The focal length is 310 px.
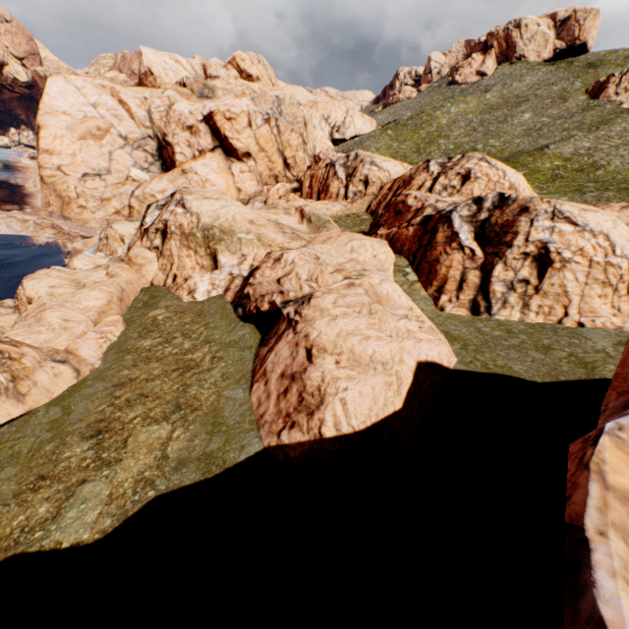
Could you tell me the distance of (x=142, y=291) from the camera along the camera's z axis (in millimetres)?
24859

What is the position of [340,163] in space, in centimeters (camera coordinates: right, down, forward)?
(383, -2219, 4625)

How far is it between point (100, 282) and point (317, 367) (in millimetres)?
17595

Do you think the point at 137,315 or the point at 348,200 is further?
the point at 348,200

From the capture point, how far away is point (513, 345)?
51.3 ft

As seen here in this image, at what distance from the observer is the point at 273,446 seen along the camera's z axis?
11234mm

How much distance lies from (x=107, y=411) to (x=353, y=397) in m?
10.8

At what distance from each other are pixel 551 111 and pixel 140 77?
3326 inches

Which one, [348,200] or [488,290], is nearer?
[488,290]

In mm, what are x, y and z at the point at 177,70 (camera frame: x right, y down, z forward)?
(-29480, -52515, 67625)

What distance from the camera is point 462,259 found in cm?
1934

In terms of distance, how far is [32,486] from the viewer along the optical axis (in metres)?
10.7

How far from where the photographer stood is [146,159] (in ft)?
189

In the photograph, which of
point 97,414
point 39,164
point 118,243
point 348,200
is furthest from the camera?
point 39,164

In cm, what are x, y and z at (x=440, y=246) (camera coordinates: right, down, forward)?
(824, -446, 2053)

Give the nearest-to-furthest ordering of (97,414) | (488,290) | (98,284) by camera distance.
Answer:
(97,414) < (488,290) < (98,284)

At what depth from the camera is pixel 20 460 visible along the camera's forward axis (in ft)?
38.4

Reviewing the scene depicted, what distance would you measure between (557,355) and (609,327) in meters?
4.33

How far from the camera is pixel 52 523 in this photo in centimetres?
955

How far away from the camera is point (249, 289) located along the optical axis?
19000 millimetres

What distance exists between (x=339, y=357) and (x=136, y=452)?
27.5 feet

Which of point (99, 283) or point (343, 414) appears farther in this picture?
point (99, 283)

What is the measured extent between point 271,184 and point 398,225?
41.9m
